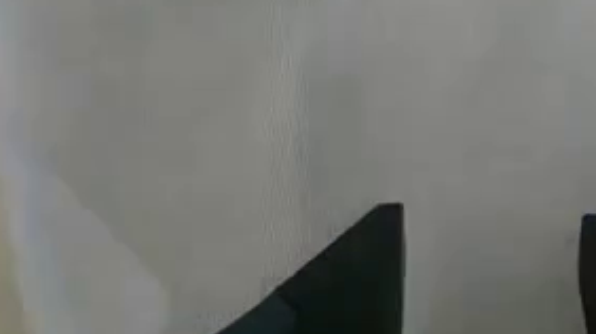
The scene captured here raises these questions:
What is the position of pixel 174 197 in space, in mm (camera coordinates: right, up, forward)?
(-21, -5, 128)

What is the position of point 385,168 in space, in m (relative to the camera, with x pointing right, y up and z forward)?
(0.016, 0.000, 0.124)

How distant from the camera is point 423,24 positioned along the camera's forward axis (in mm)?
124

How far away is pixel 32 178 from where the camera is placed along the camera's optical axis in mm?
131

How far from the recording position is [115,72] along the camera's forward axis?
130 mm

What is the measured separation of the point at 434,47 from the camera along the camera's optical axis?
12.4 cm

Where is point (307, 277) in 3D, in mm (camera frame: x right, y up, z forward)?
(1, -12, 79)

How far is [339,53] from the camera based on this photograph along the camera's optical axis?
4.95 inches

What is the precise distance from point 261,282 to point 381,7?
54 mm

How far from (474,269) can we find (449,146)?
0.074ft

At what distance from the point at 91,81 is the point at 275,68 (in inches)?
1.28

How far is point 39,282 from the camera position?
0.424 ft

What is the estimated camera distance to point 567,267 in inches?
4.70

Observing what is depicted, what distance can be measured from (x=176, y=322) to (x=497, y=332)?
5.6 cm

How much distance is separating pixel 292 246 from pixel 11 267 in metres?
0.048

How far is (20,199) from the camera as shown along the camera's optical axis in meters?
0.131

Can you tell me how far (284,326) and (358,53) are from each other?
6.8cm

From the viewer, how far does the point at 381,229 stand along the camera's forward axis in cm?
9.4
